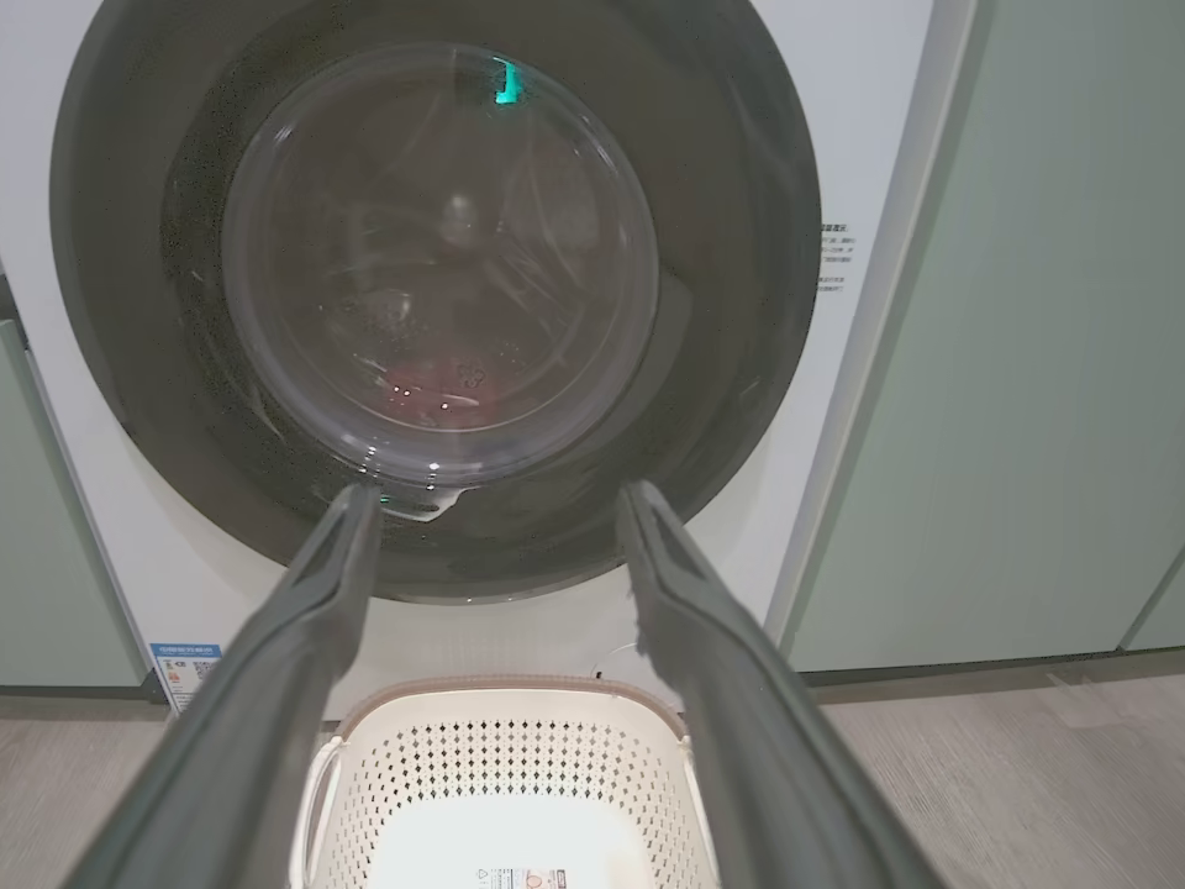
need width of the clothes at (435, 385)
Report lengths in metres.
0.058 metres
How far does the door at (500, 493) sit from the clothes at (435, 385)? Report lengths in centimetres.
Best guess: 9.8 centimetres.
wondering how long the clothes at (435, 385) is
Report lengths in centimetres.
Best guess, 9.4 centimetres.
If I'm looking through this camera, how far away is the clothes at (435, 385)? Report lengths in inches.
Roughly 18.8 inches.
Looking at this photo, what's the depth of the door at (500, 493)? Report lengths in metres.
Roughly 0.471 metres.
